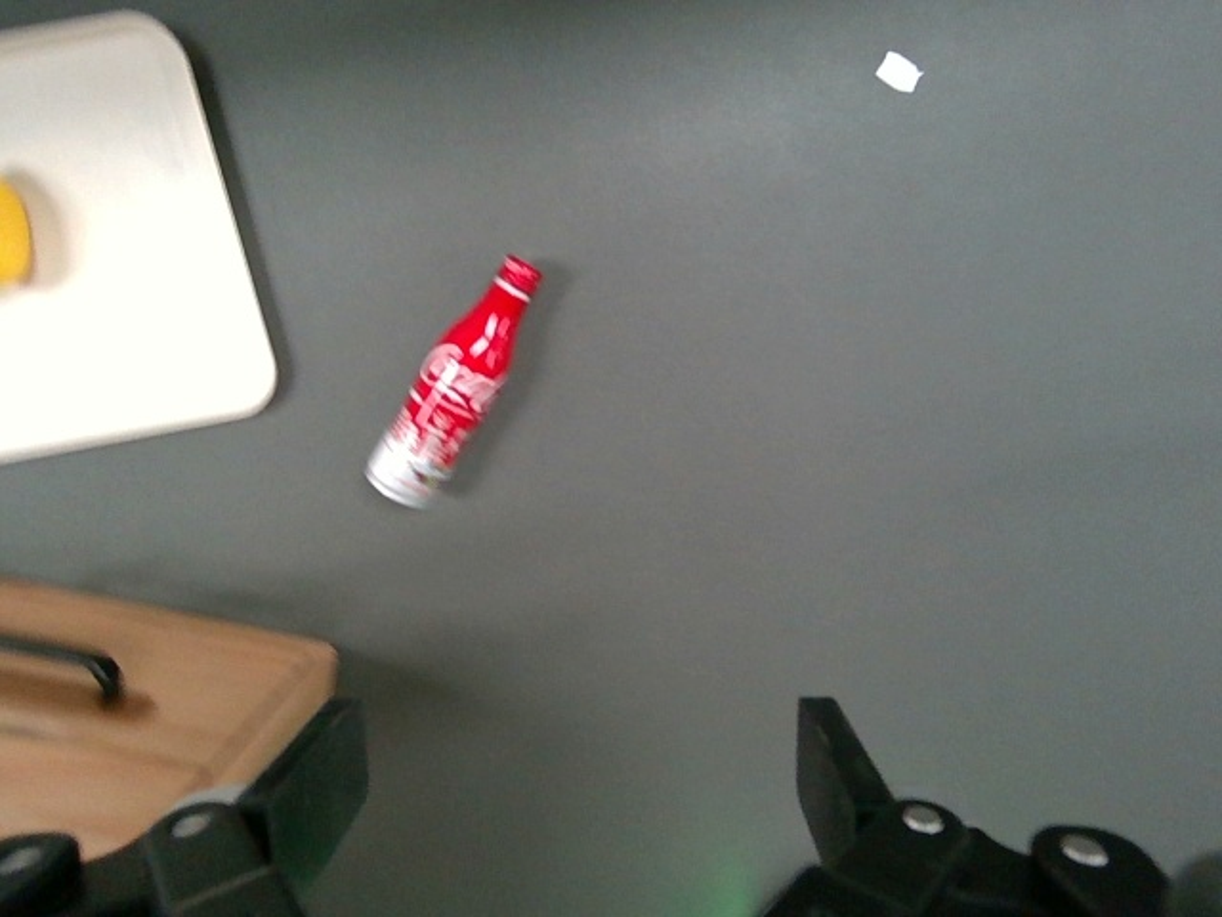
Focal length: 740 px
camera frame is x right, y down, z forward. where is the lemon, in inches? (-16.1, -6.2, 19.4)
Estimate the offset from the camera to the bottle in inches, expressed along x right, y down, z forward. (-4.1, -2.3, 19.4)
